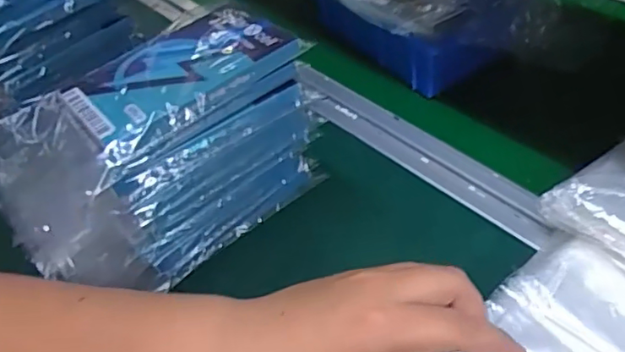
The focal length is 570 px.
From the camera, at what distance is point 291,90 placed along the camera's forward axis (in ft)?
1.231

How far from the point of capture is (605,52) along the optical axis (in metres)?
0.459

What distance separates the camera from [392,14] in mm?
480

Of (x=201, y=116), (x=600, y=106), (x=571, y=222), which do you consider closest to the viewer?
(x=201, y=116)

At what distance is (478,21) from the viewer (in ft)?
1.495

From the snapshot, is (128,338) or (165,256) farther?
(165,256)

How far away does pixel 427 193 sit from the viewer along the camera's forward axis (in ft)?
1.467

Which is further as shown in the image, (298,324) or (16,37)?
(16,37)

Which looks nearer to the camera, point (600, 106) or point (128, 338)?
point (128, 338)

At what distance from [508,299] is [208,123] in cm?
21.1

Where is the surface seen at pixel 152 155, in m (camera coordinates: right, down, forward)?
(-0.094, -0.012, 0.337)

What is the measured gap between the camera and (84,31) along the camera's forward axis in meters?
0.547

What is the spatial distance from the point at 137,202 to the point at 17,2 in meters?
0.243

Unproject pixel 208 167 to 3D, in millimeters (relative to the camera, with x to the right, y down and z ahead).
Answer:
(-68, -6, 371)

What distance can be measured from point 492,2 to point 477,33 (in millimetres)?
29

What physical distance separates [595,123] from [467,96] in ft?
0.405

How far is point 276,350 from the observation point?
0.860 feet

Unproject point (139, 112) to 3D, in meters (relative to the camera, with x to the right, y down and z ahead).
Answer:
(-0.100, -0.036, 0.331)

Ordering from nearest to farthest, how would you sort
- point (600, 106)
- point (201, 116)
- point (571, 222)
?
1. point (201, 116)
2. point (571, 222)
3. point (600, 106)

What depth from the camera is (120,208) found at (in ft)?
1.147

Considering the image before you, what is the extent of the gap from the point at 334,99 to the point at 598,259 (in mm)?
278

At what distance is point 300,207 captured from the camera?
1.506 ft

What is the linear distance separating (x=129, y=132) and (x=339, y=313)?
0.156 m
